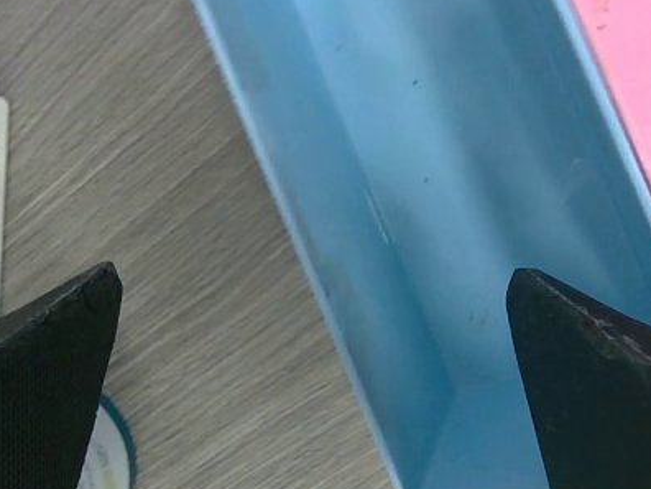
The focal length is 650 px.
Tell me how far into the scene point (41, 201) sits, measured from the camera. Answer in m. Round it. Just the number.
0.25
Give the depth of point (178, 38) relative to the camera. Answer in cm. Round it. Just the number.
23
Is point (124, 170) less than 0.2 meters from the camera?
No
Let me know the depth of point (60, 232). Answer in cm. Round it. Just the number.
25
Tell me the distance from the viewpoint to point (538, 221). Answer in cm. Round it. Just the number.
20
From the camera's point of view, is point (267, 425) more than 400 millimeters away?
No
